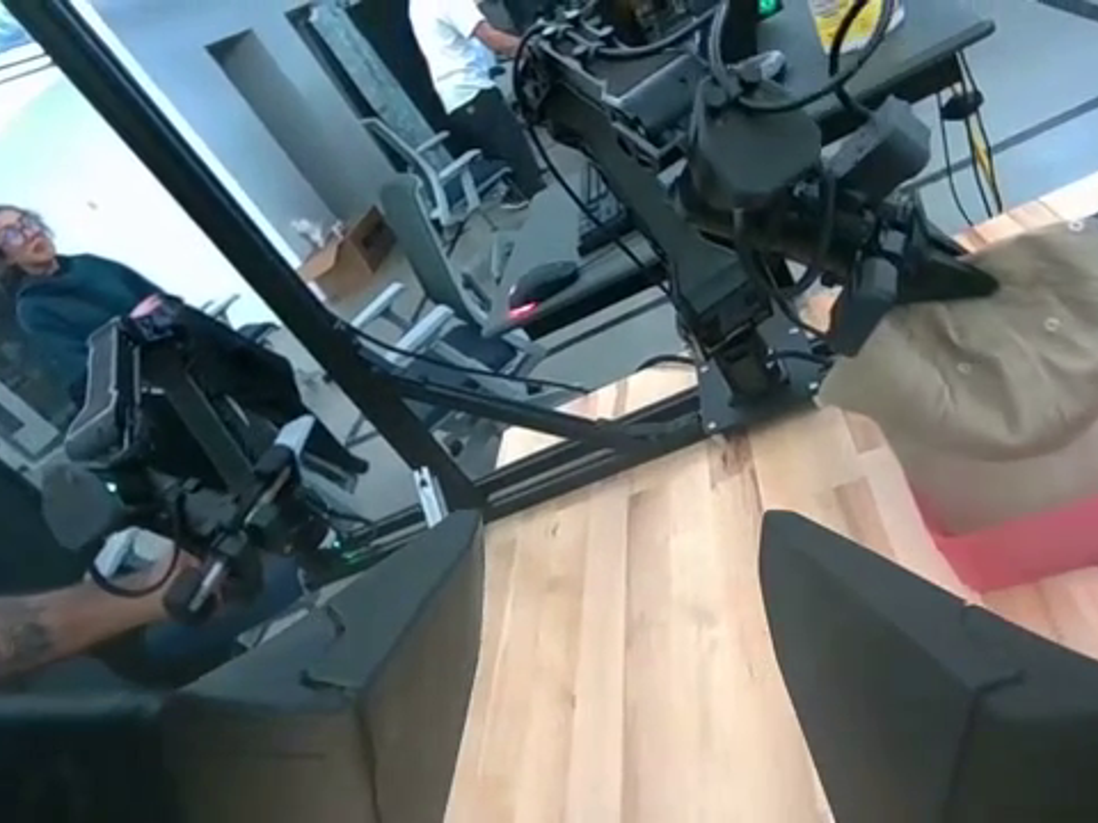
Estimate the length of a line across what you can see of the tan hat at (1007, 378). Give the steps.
Physical size ≈ 11.7 cm
Edges: (952, 302), (1059, 448)
Size in the image = √((1059 − 952)² + (448 − 302)²) = 181 px
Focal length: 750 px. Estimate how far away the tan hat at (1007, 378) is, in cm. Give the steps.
Distance from the camera = focal length × physical size ÷ size in the image = 750 × 11.7 ÷ 181 = 48.5 cm
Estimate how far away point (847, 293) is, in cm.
44.7
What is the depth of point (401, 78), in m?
4.958
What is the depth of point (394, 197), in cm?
238.1
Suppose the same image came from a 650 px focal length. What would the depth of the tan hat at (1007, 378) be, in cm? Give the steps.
Distance from the camera = focal length × physical size ÷ size in the image = 650 × 11.7 ÷ 181 = 42.0 cm
